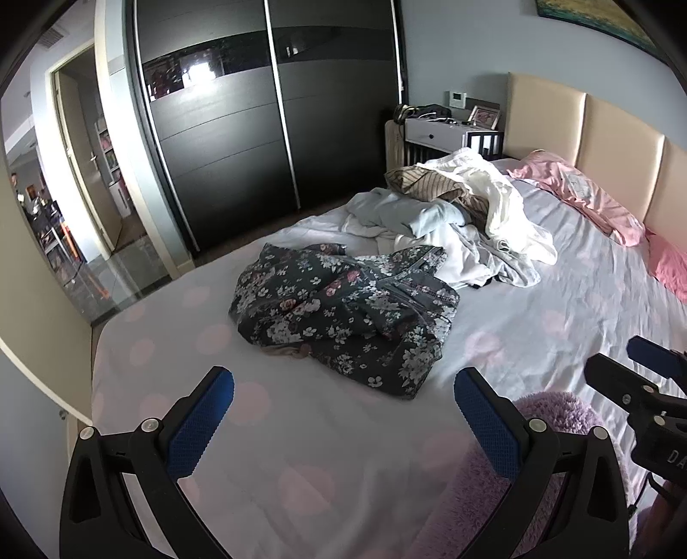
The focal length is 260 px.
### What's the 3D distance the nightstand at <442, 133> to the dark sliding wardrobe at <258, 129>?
900 millimeters

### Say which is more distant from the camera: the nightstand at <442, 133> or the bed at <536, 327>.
the nightstand

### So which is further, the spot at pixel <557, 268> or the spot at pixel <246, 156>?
the spot at pixel <246, 156>

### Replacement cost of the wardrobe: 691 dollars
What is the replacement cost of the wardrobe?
The replacement cost of the wardrobe is 691 dollars.

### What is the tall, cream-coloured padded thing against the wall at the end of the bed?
A headboard

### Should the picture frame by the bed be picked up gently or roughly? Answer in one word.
Gently

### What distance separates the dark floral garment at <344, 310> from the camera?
421 millimeters

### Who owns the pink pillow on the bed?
I can't tell from the photo who owns it.

